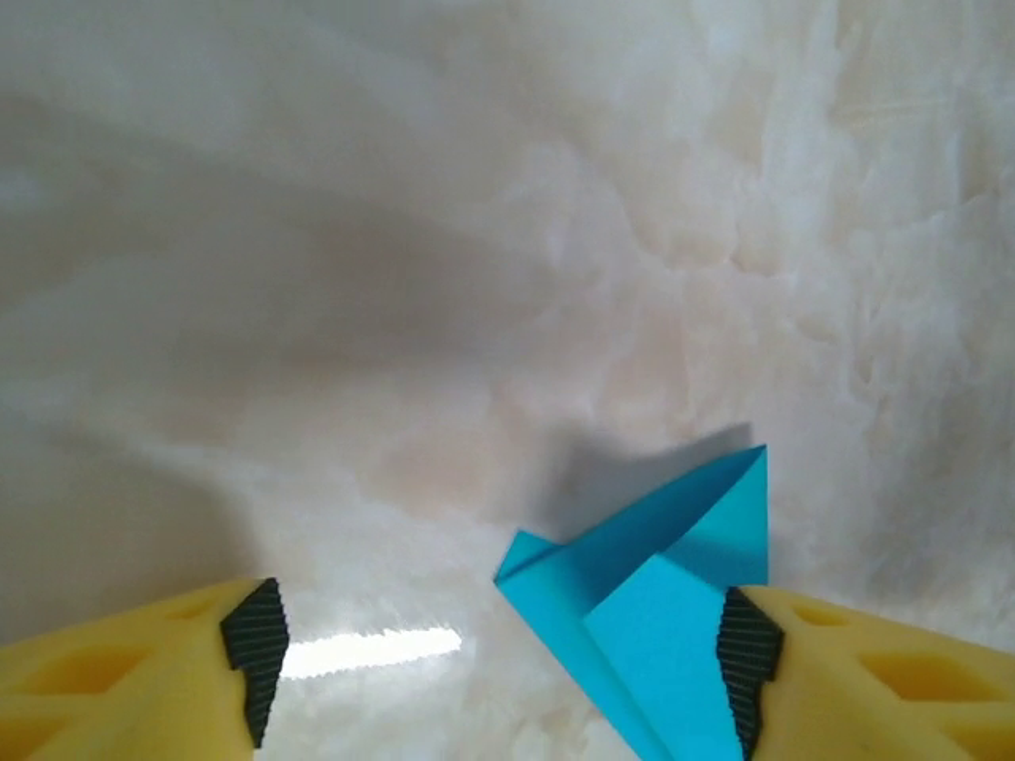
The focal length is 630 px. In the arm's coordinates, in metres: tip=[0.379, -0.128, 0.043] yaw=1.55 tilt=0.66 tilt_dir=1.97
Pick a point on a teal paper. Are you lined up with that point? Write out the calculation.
Teal paper: at (622, 601)
Spot straight below the gripper: (412, 543)
Gap right in the image ≈ 0.036 m
Gap up in the image ≈ -0.015 m
Image right, in the arm's axes = (cos(yaw), sin(yaw)) = (cos(1.55), sin(1.55)) = (0.021, 1.000)
Image up, in the arm's axes = (-sin(yaw), cos(yaw)) = (-1.000, 0.021)
Move = gap right * image right + gap up * image up = 0.036 * (0.021, 1.000) + (-0.015) * (-1.000, 0.021) = (0.016, 0.036) m
Goal = tip + move = (0.379, -0.128) + (0.016, 0.036) = (0.395, -0.092) m
Distance to move = sqrt(0.016^2 + 0.036^2) = 0.039 m
Lined up (within 0.02 m)? 0.039 >= 0.02, so no
